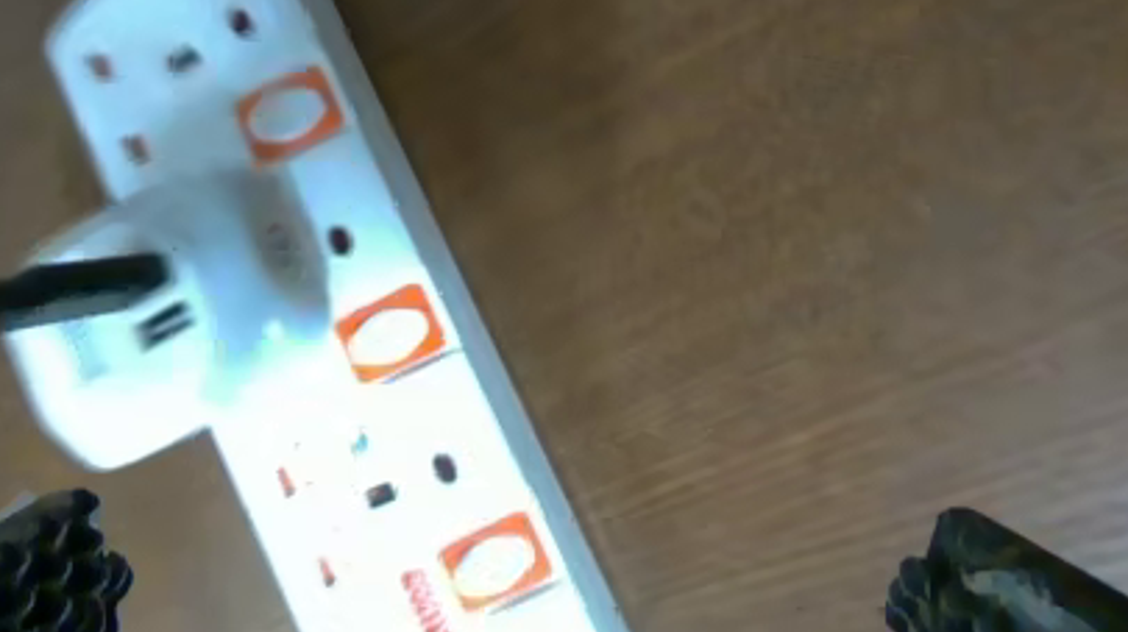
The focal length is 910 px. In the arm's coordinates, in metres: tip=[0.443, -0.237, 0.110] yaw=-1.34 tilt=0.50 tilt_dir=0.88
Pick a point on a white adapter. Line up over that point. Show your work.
White adapter: at (310, 343)
Spot straight below the gripper: (681, 353)
Gap right in the picture ≈ -0.072 m
Gap up in the picture ≈ 0.004 m
Picture right, in the arm's axes = (cos(yaw), sin(yaw)) = (cos(-1.34), sin(-1.34)) = (0.229, -0.973)
Picture up, in the arm's axes = (-sin(yaw), cos(yaw)) = (0.973, 0.229)
Move = gap right × picture right + gap up × picture up = -0.072 × (0.229, -0.973) + 0.004 × (0.973, 0.229) = (-0.013, 0.071) m
Goal = tip + move = (0.443, -0.237) + (-0.013, 0.071) = (0.430, -0.166) m
Length of the move = √((-0.013)² + 0.071²) = 0.072 m
Lined up to begin with (within 0.02 m)? 0.072 ≥ 0.02, so no
